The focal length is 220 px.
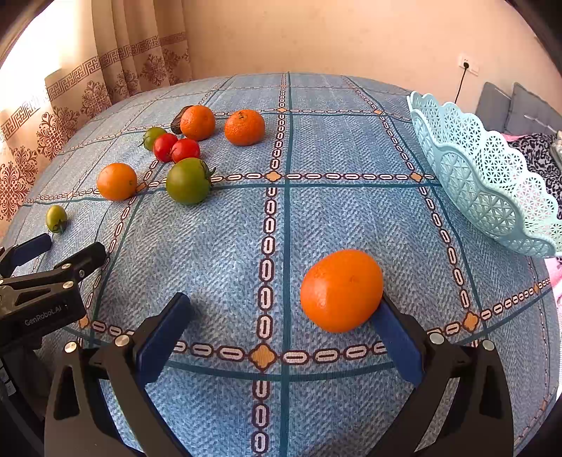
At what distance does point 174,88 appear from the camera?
1.206 ft

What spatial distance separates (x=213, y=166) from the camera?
0.594 ft

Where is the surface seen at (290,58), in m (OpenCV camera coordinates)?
(0.058, -0.855, 0.810)

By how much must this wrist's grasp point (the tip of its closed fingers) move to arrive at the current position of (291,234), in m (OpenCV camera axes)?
(0.006, -0.035, 0.005)

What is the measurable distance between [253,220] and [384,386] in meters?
0.128

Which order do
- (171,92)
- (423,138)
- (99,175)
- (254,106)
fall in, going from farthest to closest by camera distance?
1. (171,92)
2. (254,106)
3. (99,175)
4. (423,138)

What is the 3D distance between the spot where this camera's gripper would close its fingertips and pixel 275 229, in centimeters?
3.9

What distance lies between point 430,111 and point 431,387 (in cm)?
25.3

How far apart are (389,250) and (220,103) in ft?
0.953

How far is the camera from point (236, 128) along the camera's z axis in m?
0.179

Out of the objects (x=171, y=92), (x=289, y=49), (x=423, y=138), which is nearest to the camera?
(x=423, y=138)

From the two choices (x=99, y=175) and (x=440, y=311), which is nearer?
(x=440, y=311)

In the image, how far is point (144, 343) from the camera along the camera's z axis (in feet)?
0.205

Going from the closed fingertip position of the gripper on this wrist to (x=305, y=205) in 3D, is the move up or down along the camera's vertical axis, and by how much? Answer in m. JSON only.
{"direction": "up", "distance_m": 0.055}

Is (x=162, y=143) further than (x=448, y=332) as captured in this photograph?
Yes

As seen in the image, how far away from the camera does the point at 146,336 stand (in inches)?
2.62

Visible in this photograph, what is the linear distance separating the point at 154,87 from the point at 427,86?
1.355 metres

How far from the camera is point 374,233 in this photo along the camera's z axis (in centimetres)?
13.2

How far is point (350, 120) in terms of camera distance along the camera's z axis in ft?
0.740

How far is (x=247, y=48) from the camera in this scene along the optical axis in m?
0.773

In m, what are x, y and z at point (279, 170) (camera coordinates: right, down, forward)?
(0.001, -0.050, 0.173)

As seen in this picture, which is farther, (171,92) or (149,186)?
(171,92)

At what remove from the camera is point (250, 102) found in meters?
0.264

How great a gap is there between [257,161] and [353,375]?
0.561 feet

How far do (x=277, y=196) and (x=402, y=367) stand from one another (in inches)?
5.21

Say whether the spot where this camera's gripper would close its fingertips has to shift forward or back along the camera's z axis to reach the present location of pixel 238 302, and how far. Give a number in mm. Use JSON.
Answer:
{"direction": "back", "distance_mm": 18}

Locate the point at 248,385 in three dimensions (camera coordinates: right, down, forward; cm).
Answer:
(-1.4, 7.4, 8.5)
